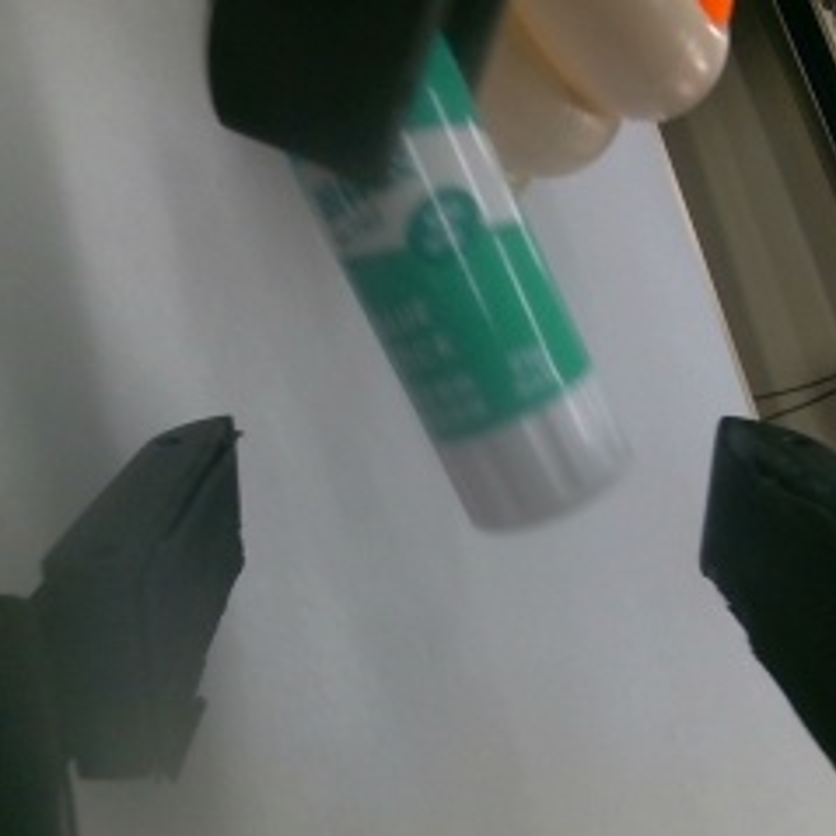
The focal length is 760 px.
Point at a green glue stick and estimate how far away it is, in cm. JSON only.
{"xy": [435, 243], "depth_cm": 9.2}
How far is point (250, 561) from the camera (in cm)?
15.6
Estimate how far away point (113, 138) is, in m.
0.165
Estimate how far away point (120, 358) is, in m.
0.149
